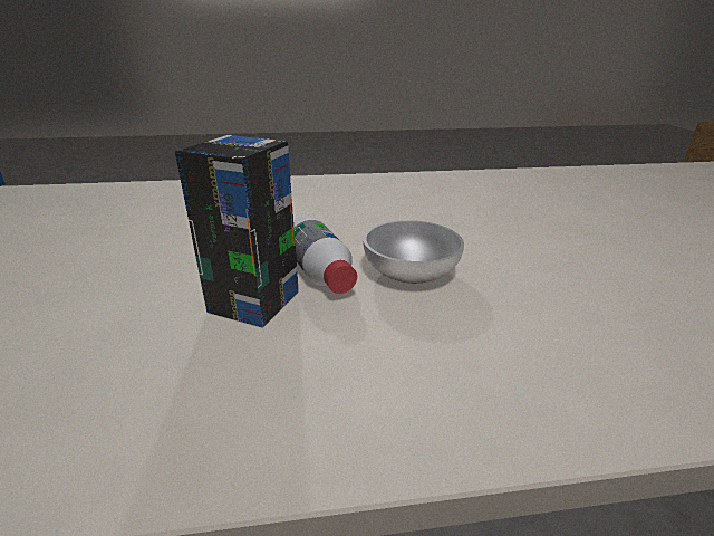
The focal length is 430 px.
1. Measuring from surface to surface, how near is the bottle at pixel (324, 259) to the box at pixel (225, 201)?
about 0.009 metres
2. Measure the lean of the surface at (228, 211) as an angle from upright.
about 0°
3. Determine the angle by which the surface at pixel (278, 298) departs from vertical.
about 0°
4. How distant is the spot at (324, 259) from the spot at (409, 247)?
about 0.125 metres
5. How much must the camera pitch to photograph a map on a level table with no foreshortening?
about 61°
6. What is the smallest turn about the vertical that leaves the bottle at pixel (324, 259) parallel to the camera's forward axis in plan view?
about 25°
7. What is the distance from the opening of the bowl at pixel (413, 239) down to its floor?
about 0.038 metres
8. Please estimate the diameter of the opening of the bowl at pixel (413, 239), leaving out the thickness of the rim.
about 0.098 metres
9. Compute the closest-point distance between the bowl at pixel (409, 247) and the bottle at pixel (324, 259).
about 0.015 metres
